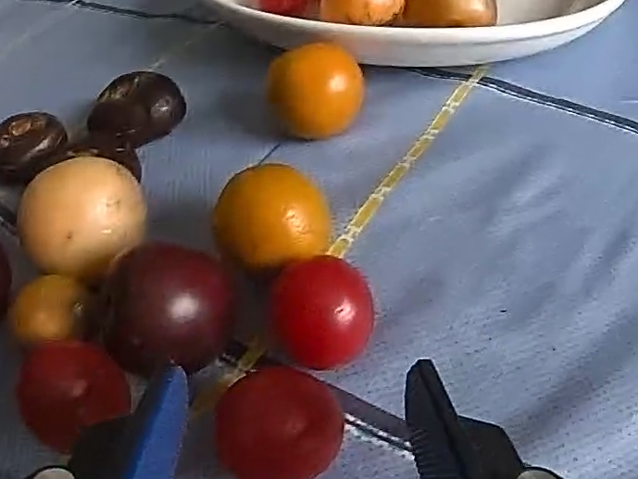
the orange fruit at (312, 85) span across: 3.7 centimeters
farther from lens, the orange fruit at (312, 85) or the red tomato at (281, 424): the orange fruit
